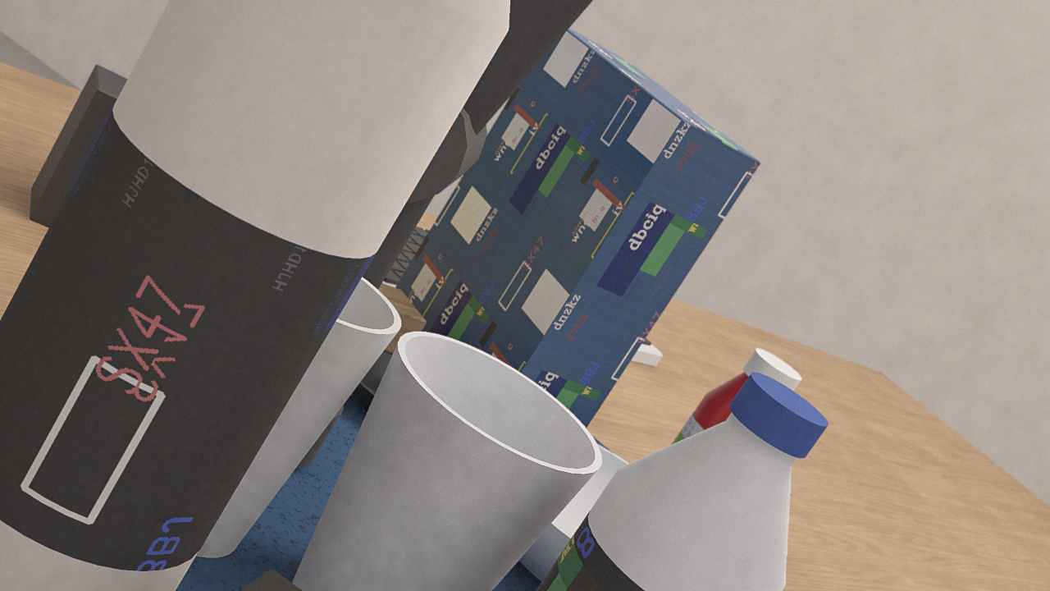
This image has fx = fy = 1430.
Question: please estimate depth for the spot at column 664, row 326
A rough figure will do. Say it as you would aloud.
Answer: Four feet

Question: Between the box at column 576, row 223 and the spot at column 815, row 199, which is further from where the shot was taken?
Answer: The spot at column 815, row 199

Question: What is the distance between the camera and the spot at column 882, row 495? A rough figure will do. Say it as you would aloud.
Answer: Four feet

